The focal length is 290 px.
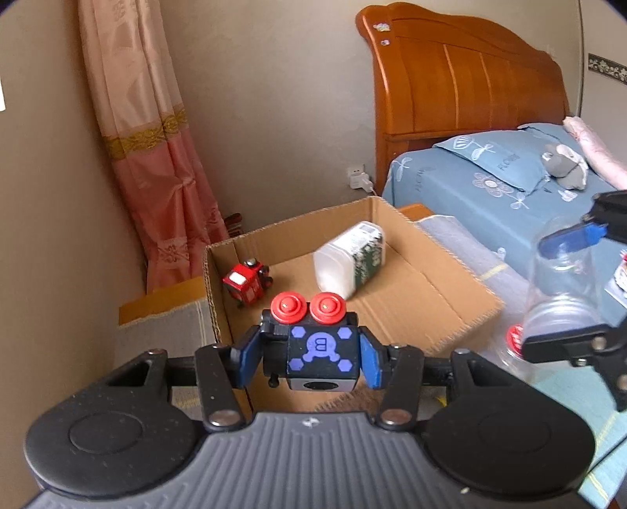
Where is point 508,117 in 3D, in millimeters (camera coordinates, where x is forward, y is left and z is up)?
(1098, -1013, 744)

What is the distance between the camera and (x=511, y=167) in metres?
0.777

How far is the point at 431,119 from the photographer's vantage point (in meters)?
0.977

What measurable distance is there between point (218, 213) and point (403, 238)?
2.186 feet

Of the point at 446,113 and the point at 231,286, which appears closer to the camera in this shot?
the point at 231,286

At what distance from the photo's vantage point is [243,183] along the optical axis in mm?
1069

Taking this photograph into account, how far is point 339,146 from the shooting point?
1.130 m

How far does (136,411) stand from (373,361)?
8.8 cm

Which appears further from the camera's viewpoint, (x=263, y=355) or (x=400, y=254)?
(x=400, y=254)

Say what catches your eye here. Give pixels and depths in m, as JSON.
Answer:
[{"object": "small black toy block", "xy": [321, 358], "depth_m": 0.128}, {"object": "green label", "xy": [370, 262], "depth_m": 0.336}, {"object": "pink curtain", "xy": [157, 157], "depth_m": 0.597}, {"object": "wooden headboard", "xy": [451, 78], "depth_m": 0.924}, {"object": "red toy car", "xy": [247, 282], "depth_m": 0.309}, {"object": "open cardboard box", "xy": [451, 298], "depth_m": 0.303}]

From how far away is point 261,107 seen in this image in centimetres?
92.8

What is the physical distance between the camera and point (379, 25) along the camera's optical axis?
0.779 metres

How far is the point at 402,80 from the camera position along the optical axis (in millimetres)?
870

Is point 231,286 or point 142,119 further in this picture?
point 142,119

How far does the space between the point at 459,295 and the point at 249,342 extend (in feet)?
0.820

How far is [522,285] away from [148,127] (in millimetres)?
778

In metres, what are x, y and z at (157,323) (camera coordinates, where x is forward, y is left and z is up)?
(0.347, 0.204, -0.081)

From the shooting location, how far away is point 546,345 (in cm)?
10.4
